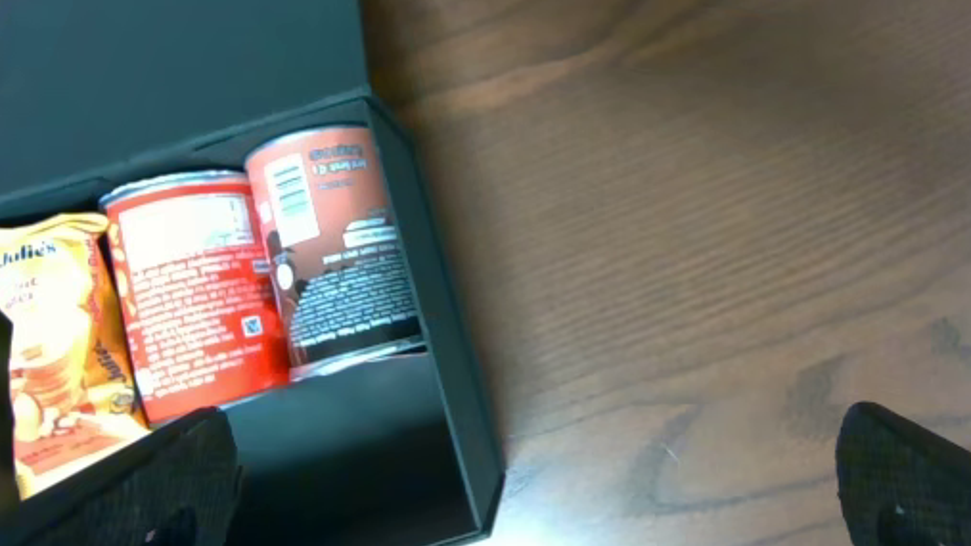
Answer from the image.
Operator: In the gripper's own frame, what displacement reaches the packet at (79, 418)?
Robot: left by 181 mm, down by 103 mm, forward by 120 mm
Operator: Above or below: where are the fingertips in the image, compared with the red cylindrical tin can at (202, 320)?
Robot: below
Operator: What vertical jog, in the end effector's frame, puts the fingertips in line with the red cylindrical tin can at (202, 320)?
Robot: down by 73 mm
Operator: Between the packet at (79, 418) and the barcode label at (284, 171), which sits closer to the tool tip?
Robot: the barcode label
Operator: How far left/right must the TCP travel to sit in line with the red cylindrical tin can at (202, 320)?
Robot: left by 137 mm
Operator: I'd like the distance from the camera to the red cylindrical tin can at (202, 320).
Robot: approximately 258 mm
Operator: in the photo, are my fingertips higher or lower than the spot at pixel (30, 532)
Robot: higher
